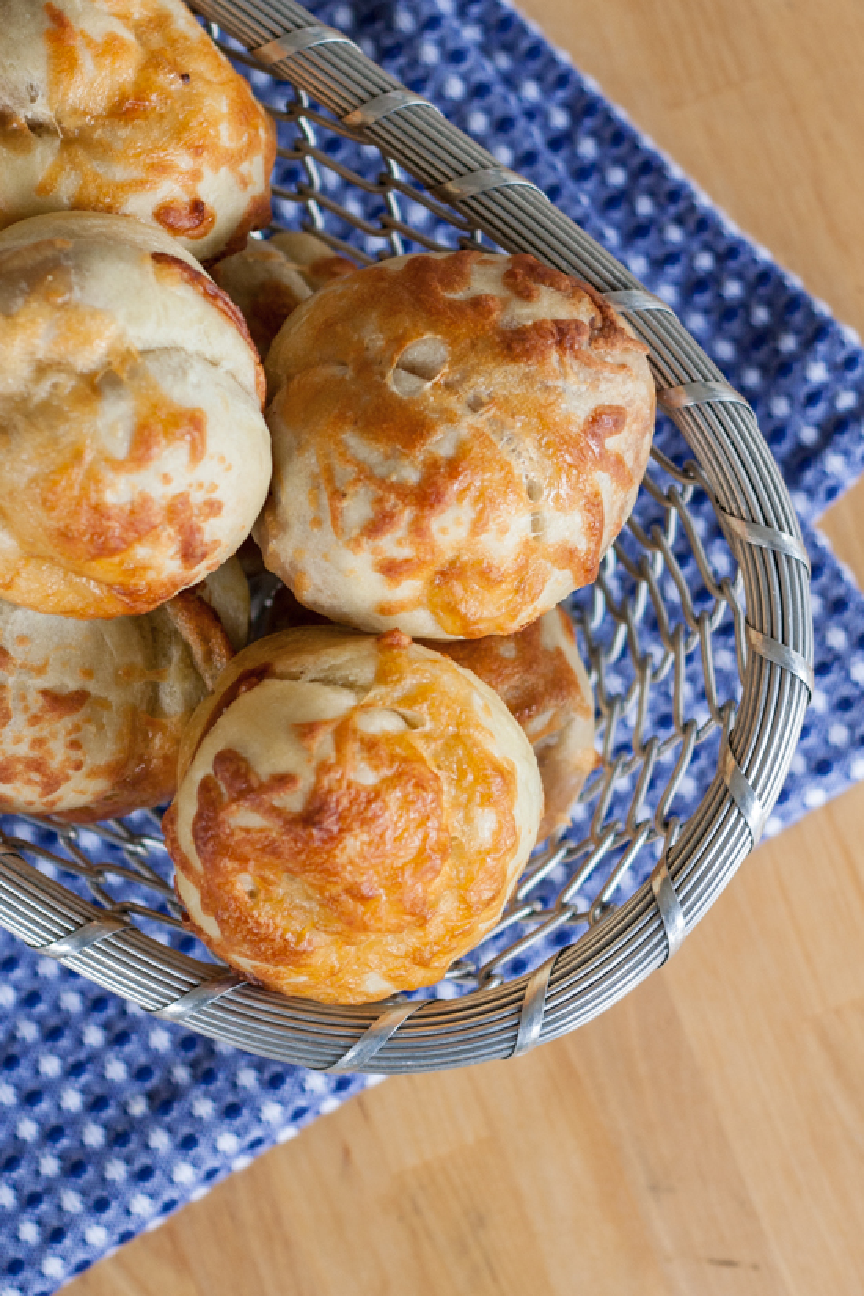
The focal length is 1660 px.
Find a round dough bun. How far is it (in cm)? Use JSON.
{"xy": [451, 443], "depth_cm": 32.5}
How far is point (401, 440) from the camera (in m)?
0.325
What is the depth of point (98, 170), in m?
0.332
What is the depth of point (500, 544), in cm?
33.0
